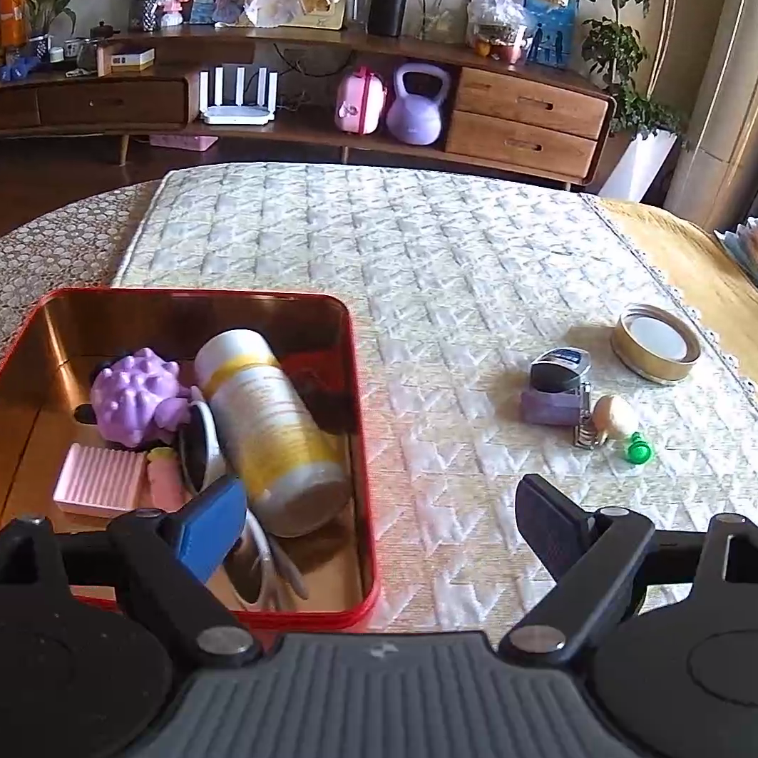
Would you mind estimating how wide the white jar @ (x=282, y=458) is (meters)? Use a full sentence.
The true width of the white jar @ (x=282, y=458) is 0.042 m.
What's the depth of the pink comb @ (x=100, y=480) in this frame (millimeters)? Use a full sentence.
Relative to the camera, the pink comb @ (x=100, y=480) sits at a depth of 236 mm.
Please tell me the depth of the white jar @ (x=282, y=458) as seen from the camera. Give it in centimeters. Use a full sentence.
Measured from the camera, the white jar @ (x=282, y=458) is 22.2 cm away.
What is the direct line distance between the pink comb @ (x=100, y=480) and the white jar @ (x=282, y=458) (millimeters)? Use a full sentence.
The distance separating the pink comb @ (x=100, y=480) and the white jar @ (x=282, y=458) is roughly 101 mm.
